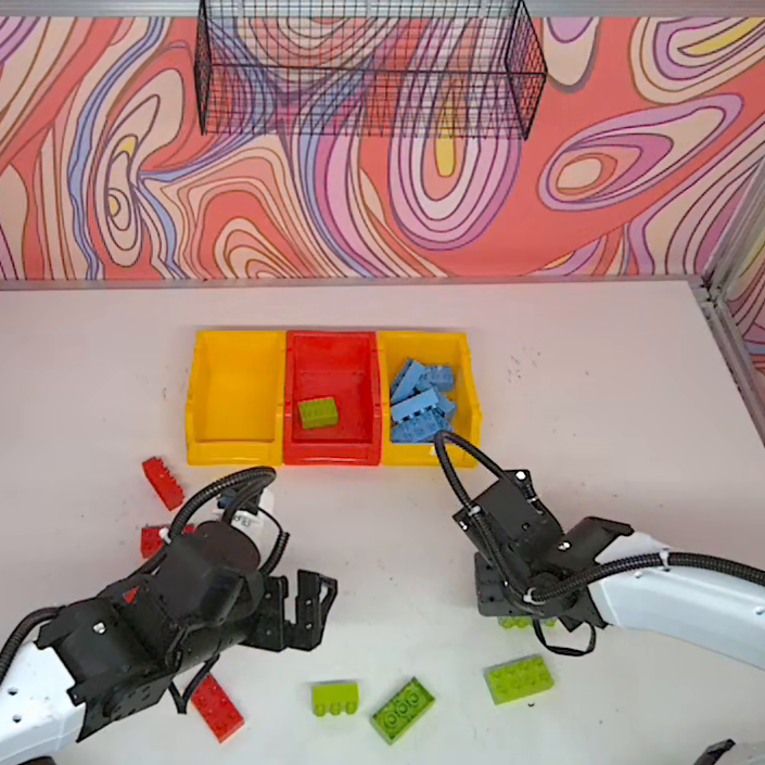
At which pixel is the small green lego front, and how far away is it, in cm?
(326, 700), 81.9 cm
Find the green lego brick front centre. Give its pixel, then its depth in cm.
(408, 708), 81.8 cm
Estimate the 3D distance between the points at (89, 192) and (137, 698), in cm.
79.9
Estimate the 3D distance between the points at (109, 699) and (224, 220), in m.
0.794
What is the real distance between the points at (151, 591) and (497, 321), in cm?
77.0
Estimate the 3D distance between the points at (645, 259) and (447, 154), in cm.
39.6
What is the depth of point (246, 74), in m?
1.037
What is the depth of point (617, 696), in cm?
85.8
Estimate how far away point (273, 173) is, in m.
1.148
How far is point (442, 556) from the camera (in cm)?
94.9
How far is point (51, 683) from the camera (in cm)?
52.9
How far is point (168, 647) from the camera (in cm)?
58.5
